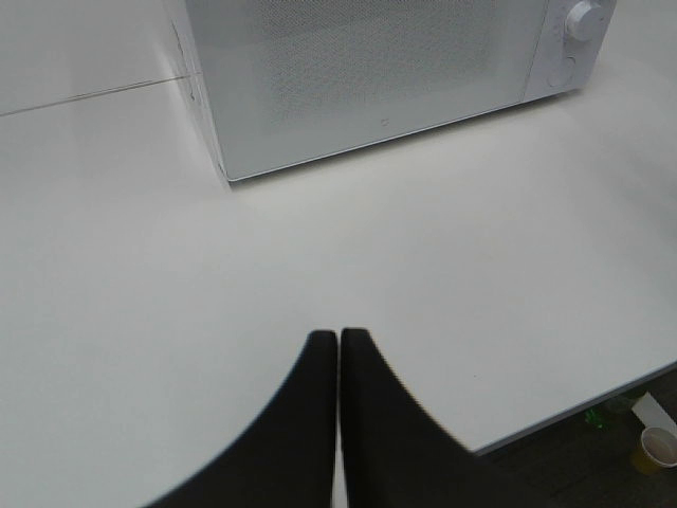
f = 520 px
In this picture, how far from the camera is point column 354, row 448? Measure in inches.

around 3.2 in

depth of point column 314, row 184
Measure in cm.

around 53.7 cm

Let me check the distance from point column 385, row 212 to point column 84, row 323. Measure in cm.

around 28.1 cm

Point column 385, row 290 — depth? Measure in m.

around 0.443 m

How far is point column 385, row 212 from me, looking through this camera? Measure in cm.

around 50.6 cm

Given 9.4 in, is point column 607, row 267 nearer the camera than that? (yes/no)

no

